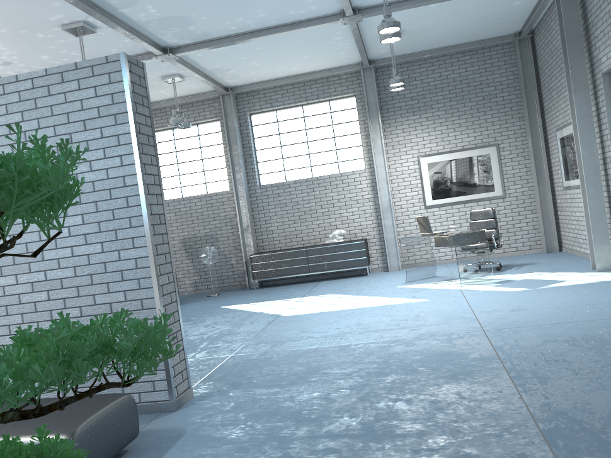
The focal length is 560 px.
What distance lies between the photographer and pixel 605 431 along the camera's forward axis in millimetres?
2614

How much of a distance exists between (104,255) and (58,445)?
3483 millimetres

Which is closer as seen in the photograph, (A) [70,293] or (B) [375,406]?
(B) [375,406]

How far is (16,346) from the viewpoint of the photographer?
0.54 meters

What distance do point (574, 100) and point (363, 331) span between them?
4248 mm

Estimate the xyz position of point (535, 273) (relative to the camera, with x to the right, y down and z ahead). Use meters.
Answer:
(3.21, 0.63, 7.76)

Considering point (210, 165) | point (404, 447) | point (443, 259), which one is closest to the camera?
point (404, 447)

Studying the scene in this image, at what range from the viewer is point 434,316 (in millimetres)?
5827

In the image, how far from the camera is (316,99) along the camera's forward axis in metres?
10.9

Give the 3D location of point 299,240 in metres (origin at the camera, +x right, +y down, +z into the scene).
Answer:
(-0.12, 0.22, 11.12)

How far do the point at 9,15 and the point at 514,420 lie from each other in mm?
6693

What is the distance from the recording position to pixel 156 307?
3.86m

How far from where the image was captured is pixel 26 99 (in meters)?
4.00

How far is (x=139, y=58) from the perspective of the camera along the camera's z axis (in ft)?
27.5

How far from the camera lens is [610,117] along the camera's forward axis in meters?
6.91

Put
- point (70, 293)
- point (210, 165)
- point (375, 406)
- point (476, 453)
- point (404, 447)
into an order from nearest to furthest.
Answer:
1. point (476, 453)
2. point (404, 447)
3. point (375, 406)
4. point (70, 293)
5. point (210, 165)

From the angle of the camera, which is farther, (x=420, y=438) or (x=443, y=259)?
(x=443, y=259)

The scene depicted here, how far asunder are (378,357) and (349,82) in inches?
291

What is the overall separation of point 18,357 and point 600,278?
7276mm

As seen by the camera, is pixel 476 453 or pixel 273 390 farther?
pixel 273 390

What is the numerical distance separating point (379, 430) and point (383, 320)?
119 inches

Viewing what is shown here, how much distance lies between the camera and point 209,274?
11513 mm

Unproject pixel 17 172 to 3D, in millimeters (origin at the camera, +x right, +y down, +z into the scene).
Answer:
(-278, -55, 542)
